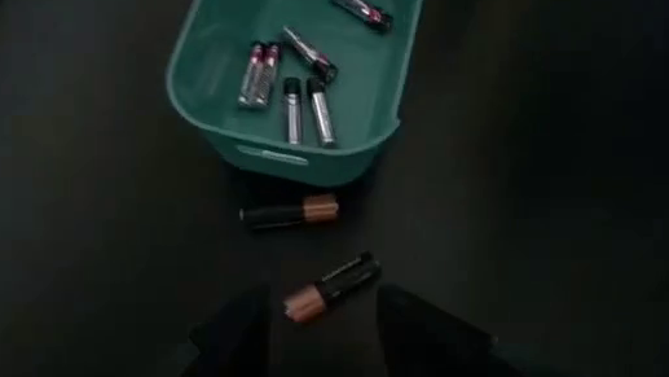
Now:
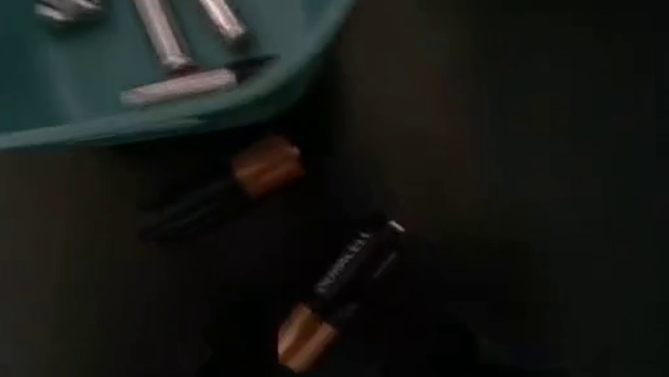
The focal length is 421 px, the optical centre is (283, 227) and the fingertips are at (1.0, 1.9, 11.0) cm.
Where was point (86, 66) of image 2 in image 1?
[245, 127]
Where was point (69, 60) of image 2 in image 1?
[238, 122]
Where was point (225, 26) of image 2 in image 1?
[325, 137]
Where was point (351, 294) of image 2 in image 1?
[339, 288]
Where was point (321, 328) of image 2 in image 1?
[318, 301]
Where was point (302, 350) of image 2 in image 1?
[304, 310]
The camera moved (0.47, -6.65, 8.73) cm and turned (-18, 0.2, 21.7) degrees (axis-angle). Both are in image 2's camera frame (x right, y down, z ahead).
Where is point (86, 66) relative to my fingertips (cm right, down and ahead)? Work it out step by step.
Match in image 1: (245, 127)
Lens distortion: small
Without the rotation = (245, 127) rotated by (18, -0.2, -21.7) degrees = (173, 0)
Shift in x = 173 - 86 = 87 px
Pixels from centre = 173 - 283 = -110 px
Depth = (focal length × move right - pixels from centre × move ahead) / shift = (421 × 0.47 - (-110) × 8.73) / 87 = (197.87 - (-960.3)) / 87 = 1158.17 / 87 = 13.3 cm
Right of the camera = (x - centre x) × depth / focal length = (86 - 283) × 13.3 / 421 = -6.2 cm
Down from the camera = (y - centre y) × depth / focal length = (66 - 227) × 13.3 / 421 = -5.1 cm
Offset = (right, down, depth) - fingertips = (-6.2, -5.1, 13.3) - (1.0, 1.9, 11.0) = (-7.2, -7.0, 2.3) cm
Between the fingers? no
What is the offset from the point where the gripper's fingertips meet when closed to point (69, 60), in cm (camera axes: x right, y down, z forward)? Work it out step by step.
Match in image 1: (238, 122)
Lens distortion: small
Without the rotation = (238, 122) rotated by (18, -0.2, -21.7) degrees = (163, -3)
Shift in x = 163 - 69 = 94 px
Pixels from centre = 163 - 283 = -120 px
Depth = (focal length × move right - pixels from centre × move ahead) / shift = (421 × 0.47 - (-120) × 8.73) / 94 = (197.87 - (-1047.6)) / 94 = 1245.47 / 94 = 13.2 cm
Right of the camera ≈ -6.8 cm
Down from the camera ≈ -5.4 cm
Offset = (right, down, depth) - fingertips = (-6.8, -5.4, 13.2) - (1.0, 1.9, 11.0) = (-7.8, -7.3, 2.2) cm
Between the fingers? no
